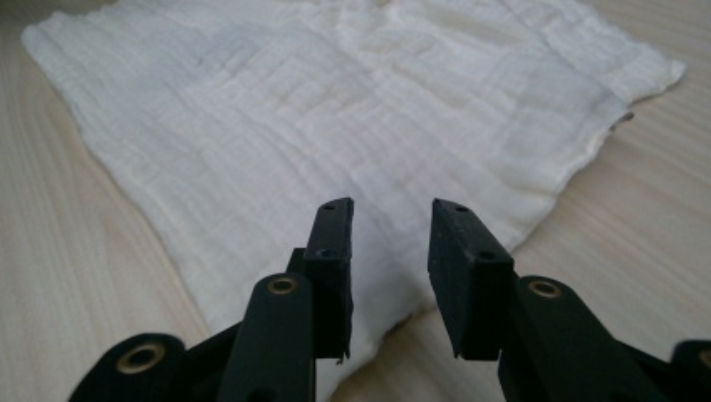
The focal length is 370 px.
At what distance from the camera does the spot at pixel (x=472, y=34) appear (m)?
approx. 0.208 m
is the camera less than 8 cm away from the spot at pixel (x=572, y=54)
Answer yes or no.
no
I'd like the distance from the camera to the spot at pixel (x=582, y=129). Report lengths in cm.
approx. 16.7 cm
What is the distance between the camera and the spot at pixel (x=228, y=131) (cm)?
approx. 18.2 cm
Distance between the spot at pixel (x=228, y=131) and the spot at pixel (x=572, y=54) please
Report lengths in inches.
approx. 7.3 in
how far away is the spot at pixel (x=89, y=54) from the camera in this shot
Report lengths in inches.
approx. 8.9 in
